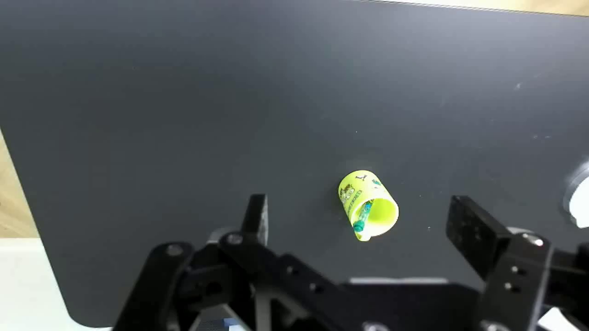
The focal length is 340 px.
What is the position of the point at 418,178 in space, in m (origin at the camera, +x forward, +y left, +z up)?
(0.681, -0.246, -0.023)

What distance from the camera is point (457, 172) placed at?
27.08 inches

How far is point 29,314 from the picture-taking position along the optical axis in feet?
5.13

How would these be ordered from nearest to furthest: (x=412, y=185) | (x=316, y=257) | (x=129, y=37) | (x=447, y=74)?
1. (x=129, y=37)
2. (x=447, y=74)
3. (x=412, y=185)
4. (x=316, y=257)

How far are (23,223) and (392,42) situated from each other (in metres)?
1.88

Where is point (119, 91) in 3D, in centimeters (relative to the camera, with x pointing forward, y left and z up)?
(52.1, 27.1, 11.7)

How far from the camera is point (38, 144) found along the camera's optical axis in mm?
542

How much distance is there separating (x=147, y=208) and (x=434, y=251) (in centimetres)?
63.4

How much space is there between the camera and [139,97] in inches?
20.85

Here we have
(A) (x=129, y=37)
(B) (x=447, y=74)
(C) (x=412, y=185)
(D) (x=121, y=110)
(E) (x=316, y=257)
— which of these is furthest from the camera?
(E) (x=316, y=257)

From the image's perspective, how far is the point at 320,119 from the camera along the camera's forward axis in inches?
23.22

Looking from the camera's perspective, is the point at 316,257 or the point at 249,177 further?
the point at 316,257

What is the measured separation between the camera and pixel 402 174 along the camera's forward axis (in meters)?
0.67

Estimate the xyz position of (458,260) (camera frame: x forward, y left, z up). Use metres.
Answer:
(0.822, -0.394, -0.227)

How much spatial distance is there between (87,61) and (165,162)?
191 mm

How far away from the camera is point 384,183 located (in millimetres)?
675

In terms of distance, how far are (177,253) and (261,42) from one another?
46.5cm

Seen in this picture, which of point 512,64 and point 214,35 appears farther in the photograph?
point 512,64

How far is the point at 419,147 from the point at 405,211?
151mm

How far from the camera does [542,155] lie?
699 millimetres

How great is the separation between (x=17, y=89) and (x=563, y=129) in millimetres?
964

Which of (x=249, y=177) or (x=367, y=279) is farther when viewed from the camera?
(x=367, y=279)

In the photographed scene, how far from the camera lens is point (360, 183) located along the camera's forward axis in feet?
2.01
